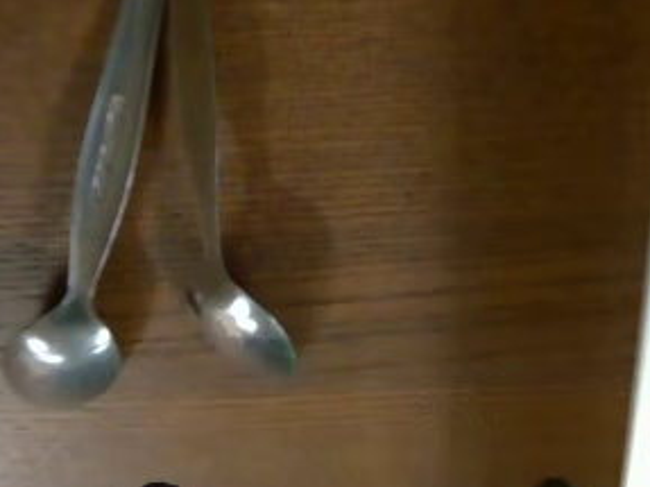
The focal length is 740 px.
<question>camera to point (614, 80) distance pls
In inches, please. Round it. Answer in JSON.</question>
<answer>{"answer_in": 7}</answer>
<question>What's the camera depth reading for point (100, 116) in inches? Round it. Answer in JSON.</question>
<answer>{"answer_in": 7}</answer>
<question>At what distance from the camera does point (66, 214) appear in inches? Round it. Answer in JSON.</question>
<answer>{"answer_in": 7}</answer>
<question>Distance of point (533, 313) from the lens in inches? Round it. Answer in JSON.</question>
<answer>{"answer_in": 8}</answer>
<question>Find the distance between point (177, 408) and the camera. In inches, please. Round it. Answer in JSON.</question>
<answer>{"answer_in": 8}</answer>
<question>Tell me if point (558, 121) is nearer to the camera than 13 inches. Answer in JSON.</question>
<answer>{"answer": true}</answer>
